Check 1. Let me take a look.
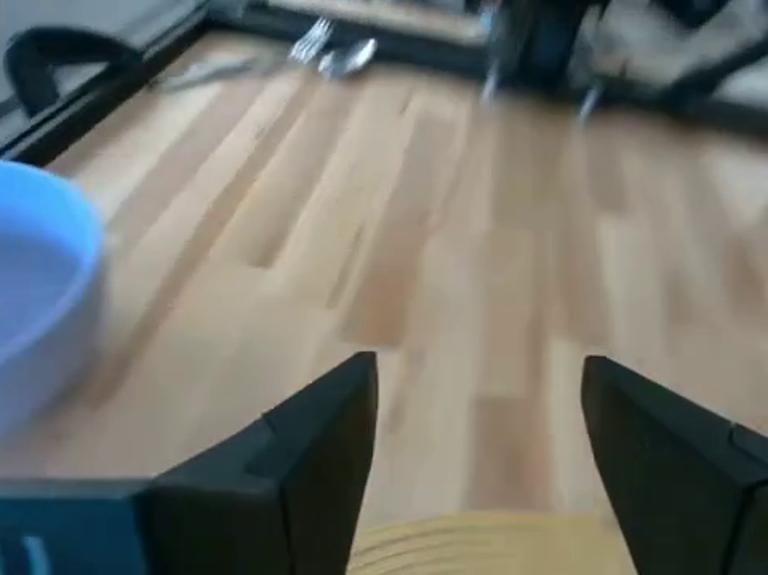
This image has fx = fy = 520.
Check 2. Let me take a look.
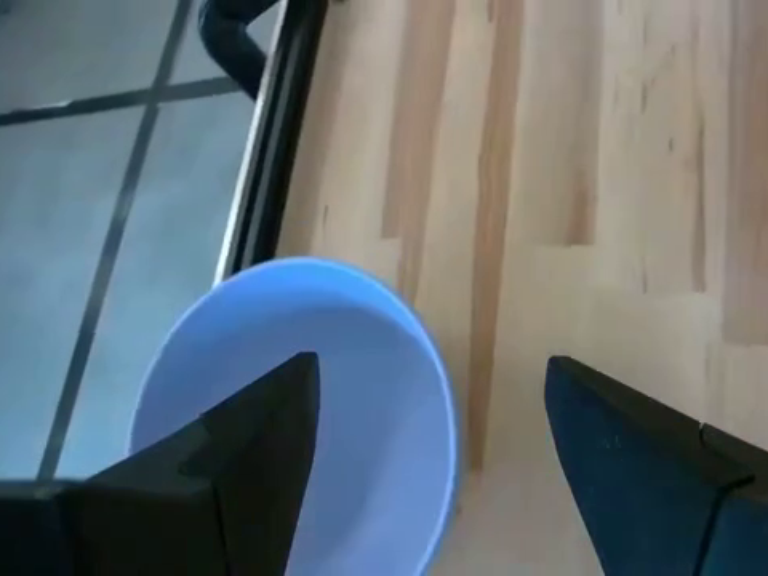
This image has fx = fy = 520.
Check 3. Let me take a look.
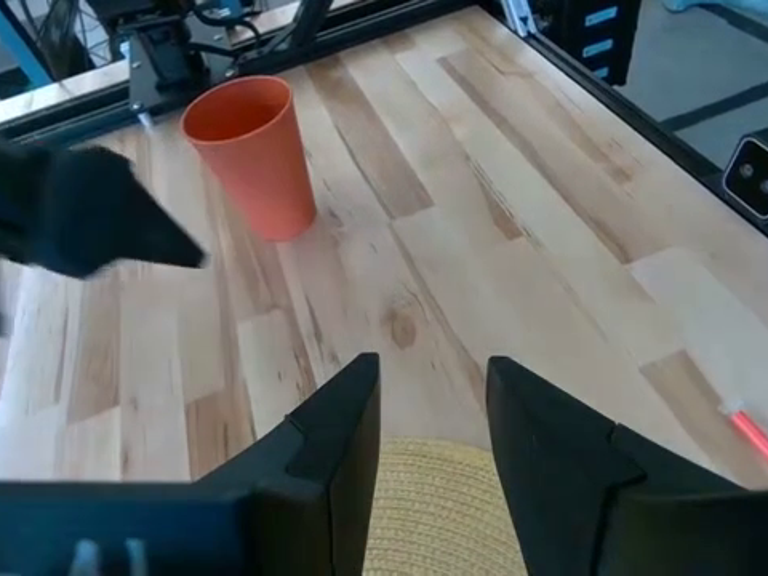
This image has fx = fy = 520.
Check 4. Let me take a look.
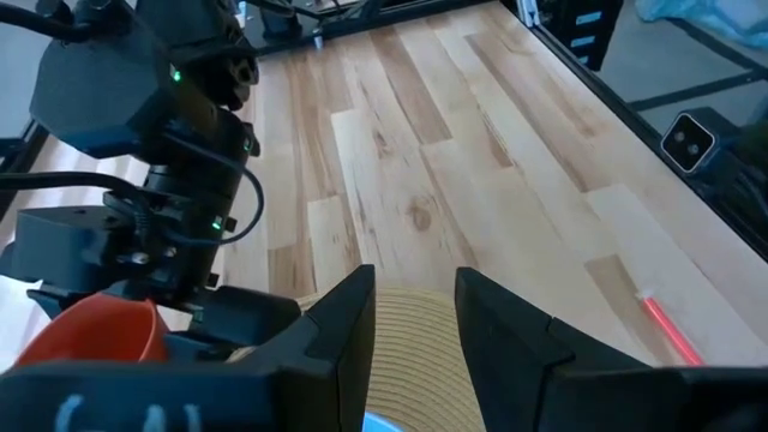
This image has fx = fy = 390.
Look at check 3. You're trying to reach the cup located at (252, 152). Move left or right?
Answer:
left
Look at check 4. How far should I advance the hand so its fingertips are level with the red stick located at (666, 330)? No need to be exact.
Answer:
6 inches
